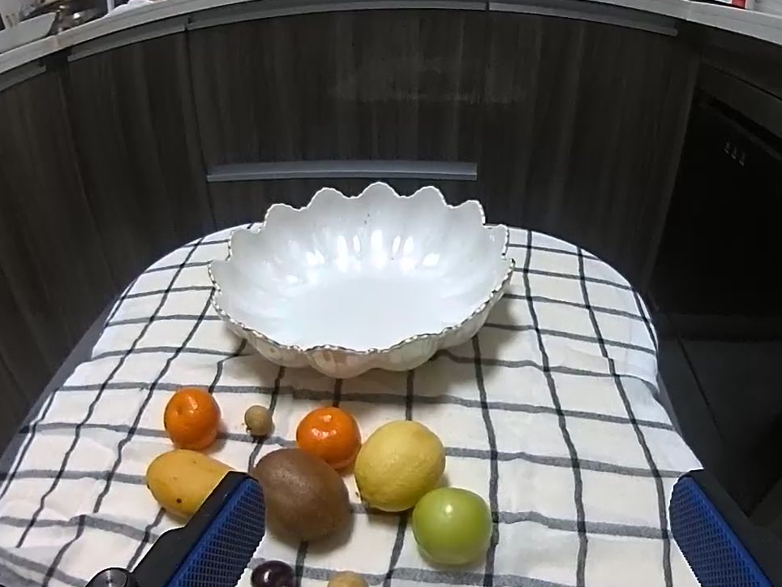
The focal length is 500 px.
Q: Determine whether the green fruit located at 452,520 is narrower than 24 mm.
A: No.
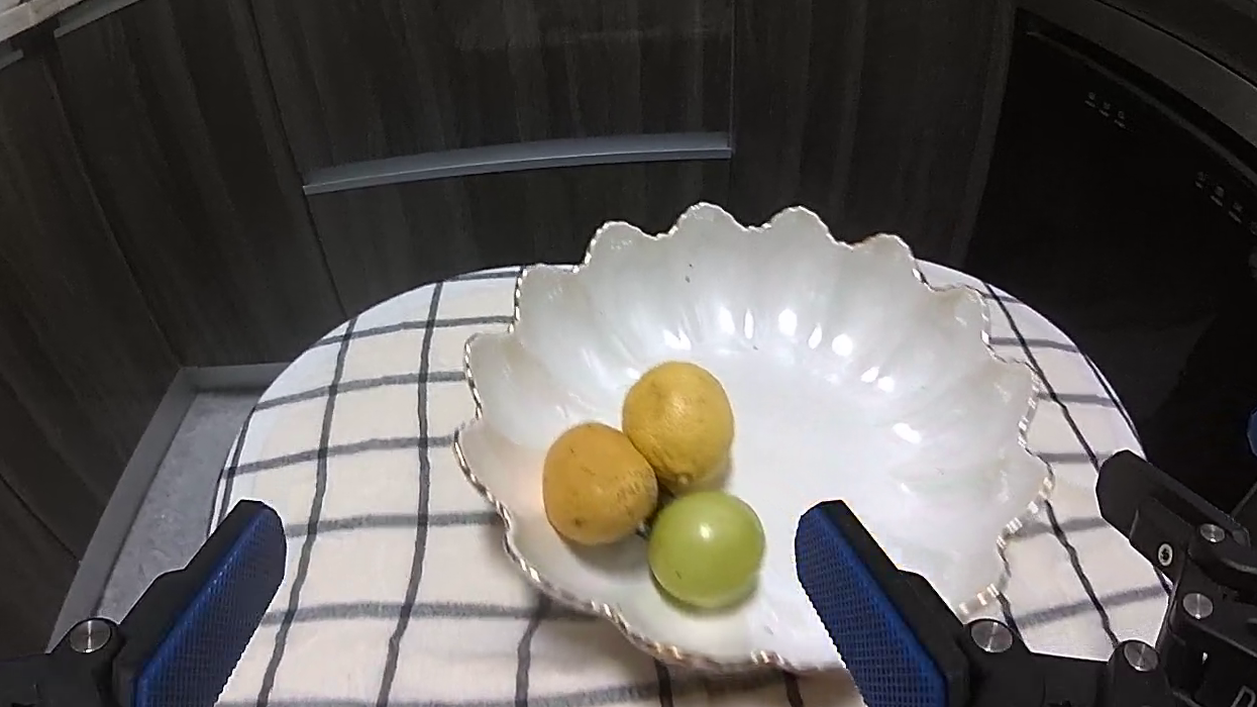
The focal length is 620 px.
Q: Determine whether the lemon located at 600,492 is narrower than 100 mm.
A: Yes.
